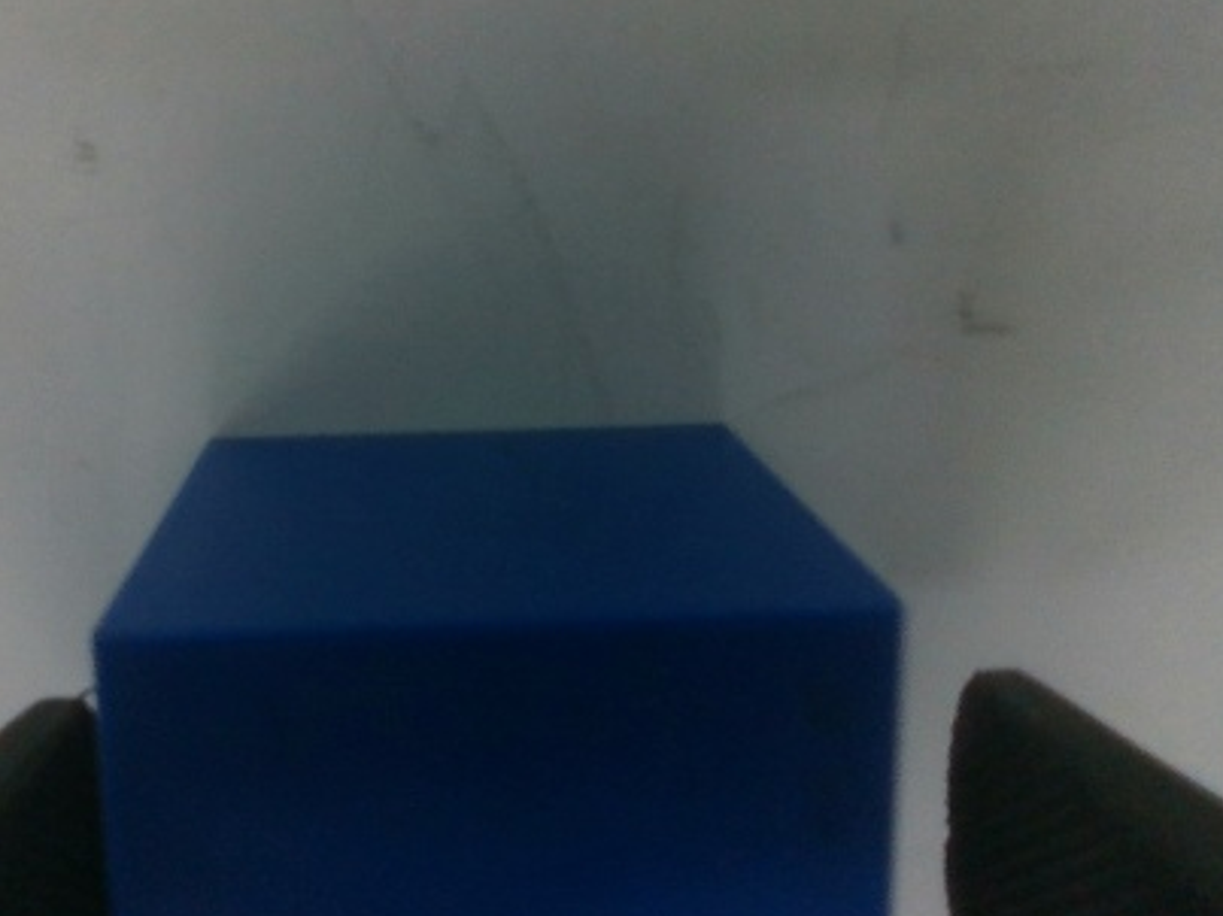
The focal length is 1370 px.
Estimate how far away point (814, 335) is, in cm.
13.3
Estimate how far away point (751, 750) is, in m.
0.101
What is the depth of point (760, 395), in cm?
13.5
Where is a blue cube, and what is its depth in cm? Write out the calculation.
Pixel: (499, 659)
Edge pixels: (101, 705), (893, 705)
Size in pixels = 893 - 101 = 792 px
True size: about 5.8 cm
Depth = focal length * true size / size in pixels = 1370 * 5.8 / 792 = 10.0 cm
